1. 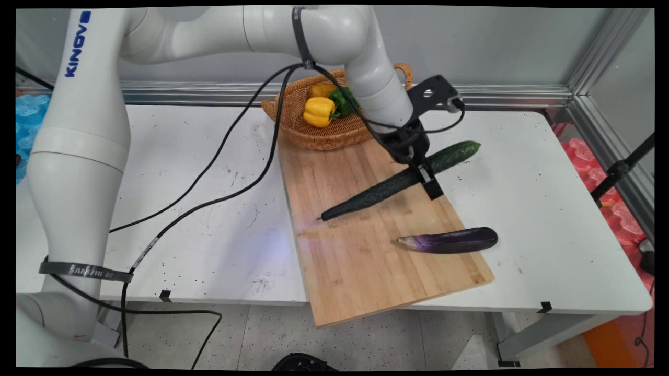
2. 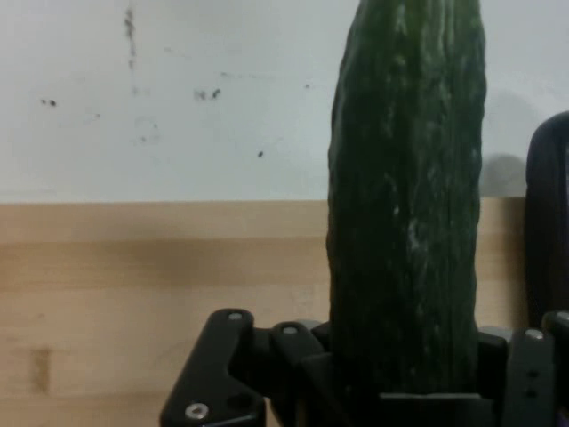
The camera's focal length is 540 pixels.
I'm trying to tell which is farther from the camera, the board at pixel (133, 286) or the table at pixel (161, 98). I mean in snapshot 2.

table

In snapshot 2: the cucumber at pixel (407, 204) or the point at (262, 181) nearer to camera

cucumber at pixel (407, 204)

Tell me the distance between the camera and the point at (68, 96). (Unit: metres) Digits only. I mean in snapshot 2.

0.308

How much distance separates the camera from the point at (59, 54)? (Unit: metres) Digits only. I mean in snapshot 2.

0.313

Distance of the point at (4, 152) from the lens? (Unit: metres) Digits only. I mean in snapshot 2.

0.288

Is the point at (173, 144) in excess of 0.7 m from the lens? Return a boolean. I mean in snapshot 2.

false

